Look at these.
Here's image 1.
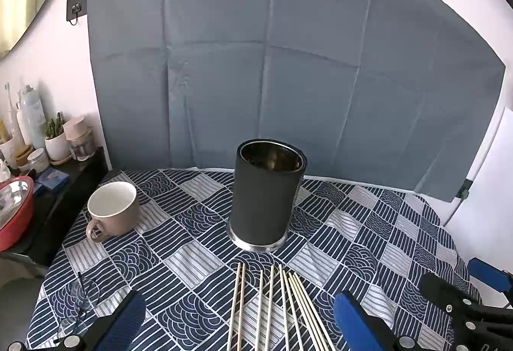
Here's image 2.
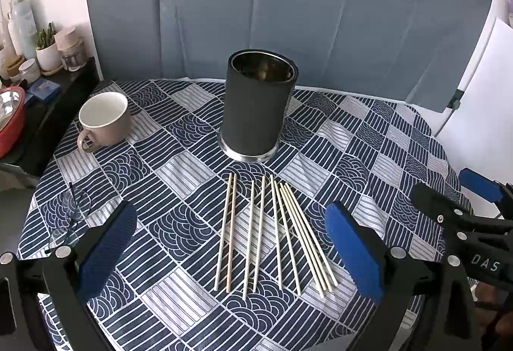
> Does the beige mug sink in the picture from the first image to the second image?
no
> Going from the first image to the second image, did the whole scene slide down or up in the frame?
up
